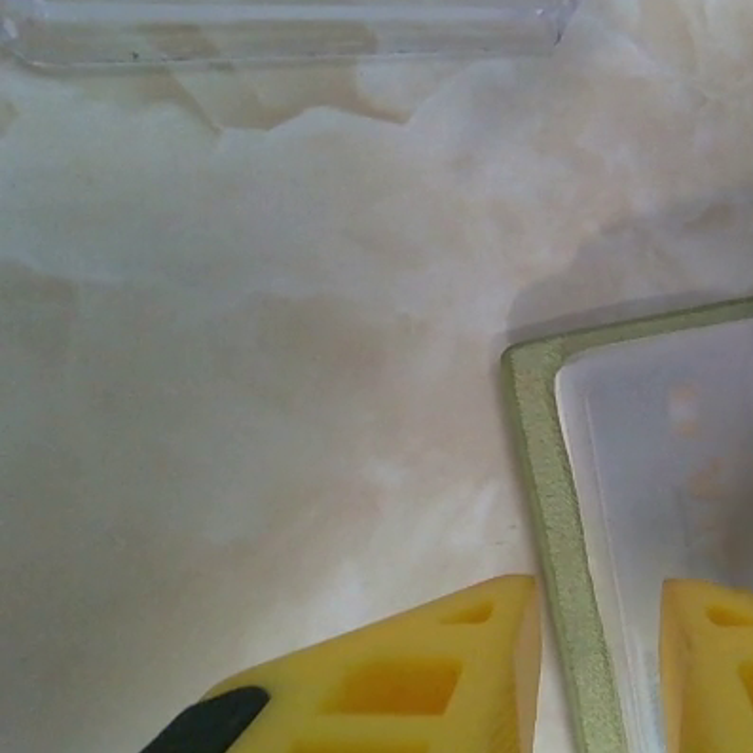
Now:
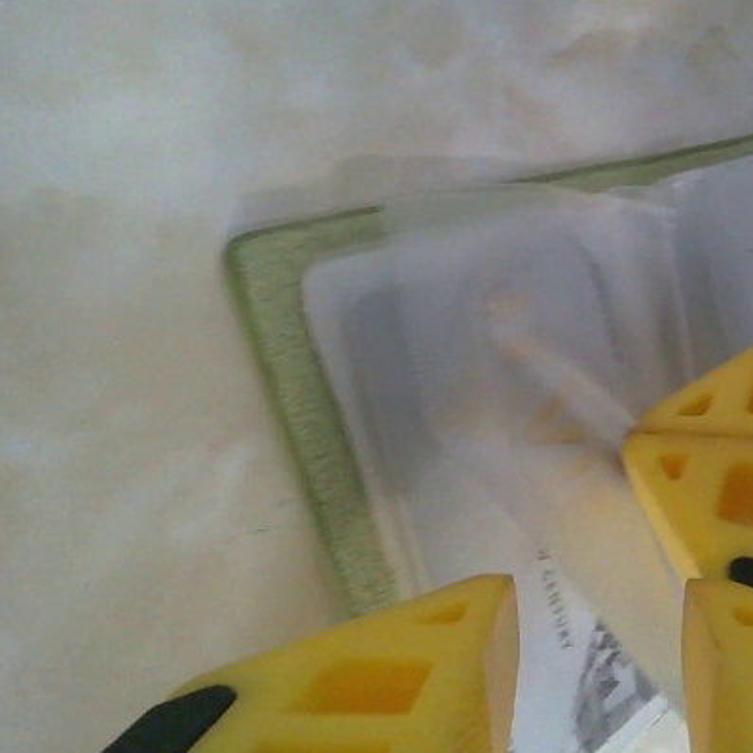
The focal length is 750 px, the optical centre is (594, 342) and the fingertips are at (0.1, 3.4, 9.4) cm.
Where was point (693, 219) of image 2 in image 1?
out of view
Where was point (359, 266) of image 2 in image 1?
[586, 369]
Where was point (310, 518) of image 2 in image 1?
[533, 537]
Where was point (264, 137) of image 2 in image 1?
[521, 283]
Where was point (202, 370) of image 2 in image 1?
[482, 432]
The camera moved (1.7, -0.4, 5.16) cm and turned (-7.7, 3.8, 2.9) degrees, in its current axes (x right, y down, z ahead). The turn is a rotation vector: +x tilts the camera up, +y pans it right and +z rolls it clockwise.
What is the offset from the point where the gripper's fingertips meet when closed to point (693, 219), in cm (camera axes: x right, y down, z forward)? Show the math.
Match in image 1: out of view, so can't triangulate
Estimated depth ≈ 15.9 cm
Right of the camera = (x - centre x) × depth / focal length = (693 - 594) × 15.9 / 750 = 2.1 cm
Down from the camera = (y - centre y) × depth / focal length = (219 - 342) × 15.9 / 750 = -2.6 cm
From the fingertips = (right, down, depth) - fingertips = (2.1, -2.6, 15.9) - (0.1, 3.4, 9.4) = (2.0, -6.0, 6.5) cm
Between the fingers? no
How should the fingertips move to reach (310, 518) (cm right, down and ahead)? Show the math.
Match in image 1: (533, 537)
Lens distortion: small
With the camera's turn undone = (533, 537) rotated by (7.7, -3.8, -2.9) degrees = (492, 437)
Disparity in x = 492 - 310 = 182 px
Pixels from centre = 492 - 594 = -102 px
Depth = (focal length × move right - pixels from centre × move ahead) / disparity = (750 × 1.7 - (-102) × 5.16) / 182 = (1275 - (-526.32)) / 182 = 1801.32 / 182 = 9.9 cm
Right of the camera = (x - centre x) × depth / focal length = (310 - 594) × 9.9 / 750 = -3.7 cm
Down from the camera = (y - centre y) × depth / focal length = (518 - 342) × 9.9 / 750 = 2.3 cm
From the fingertips = (right, down, depth) - fingertips = (-3.7, 2.3, 9.9) - (0.1, 3.4, 9.4) = (-3.8, -1.1, 0.5) cm
Between the fingers? maybe
